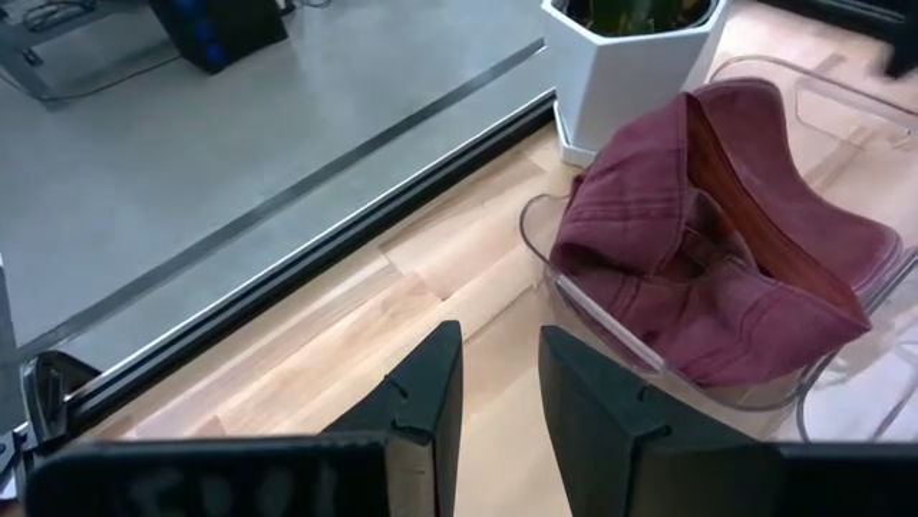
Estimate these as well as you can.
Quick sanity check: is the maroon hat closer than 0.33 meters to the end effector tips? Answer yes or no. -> Yes
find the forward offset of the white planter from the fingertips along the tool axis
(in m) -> 0.277
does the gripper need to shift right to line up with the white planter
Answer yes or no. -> Yes
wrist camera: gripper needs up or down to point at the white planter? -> up
